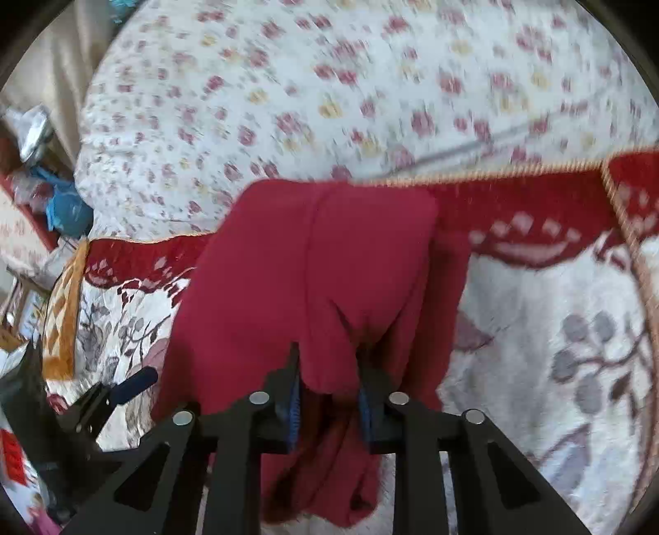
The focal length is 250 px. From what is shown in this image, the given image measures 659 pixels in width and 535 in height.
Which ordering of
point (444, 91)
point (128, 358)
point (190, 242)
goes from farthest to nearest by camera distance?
point (190, 242) > point (128, 358) > point (444, 91)

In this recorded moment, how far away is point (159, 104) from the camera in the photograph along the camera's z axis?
0.985ft

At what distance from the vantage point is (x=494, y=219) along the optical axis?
19.9 centimetres

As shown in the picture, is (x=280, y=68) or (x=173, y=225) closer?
(x=280, y=68)

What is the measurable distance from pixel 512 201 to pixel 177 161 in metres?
0.494

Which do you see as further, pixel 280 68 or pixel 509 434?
pixel 280 68

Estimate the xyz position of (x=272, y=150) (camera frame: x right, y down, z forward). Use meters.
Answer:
(-0.069, -0.174, 0.293)

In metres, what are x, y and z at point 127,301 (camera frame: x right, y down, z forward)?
(-0.424, 0.040, 0.421)

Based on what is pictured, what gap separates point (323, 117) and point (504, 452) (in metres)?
0.324

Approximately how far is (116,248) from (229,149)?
1.414ft

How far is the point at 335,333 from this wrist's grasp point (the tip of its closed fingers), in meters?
0.014

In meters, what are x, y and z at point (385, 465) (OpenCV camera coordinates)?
(0.036, 0.107, 0.118)

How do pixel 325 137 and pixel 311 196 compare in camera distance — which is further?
pixel 325 137

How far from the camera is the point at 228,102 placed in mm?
268

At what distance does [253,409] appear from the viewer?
2.85 inches

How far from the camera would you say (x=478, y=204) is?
0.220 m

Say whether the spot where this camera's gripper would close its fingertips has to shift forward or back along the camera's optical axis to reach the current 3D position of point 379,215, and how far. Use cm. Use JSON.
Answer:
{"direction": "forward", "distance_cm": 3.0}

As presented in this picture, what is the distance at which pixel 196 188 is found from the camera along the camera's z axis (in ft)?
1.189

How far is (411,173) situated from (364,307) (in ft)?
0.678

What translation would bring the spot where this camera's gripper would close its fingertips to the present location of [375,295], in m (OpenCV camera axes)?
(0.026, -0.030, 0.004)

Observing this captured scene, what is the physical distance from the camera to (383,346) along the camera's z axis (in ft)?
0.435

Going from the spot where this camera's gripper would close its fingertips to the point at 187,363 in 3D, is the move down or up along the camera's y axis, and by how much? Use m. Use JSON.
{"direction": "down", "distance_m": 0.026}

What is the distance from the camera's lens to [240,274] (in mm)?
177

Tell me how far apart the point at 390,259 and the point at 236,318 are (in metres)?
0.106

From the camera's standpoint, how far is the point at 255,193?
0.242 metres

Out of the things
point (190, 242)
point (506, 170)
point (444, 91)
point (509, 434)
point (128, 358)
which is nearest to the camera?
point (509, 434)

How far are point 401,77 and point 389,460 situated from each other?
1.128 ft
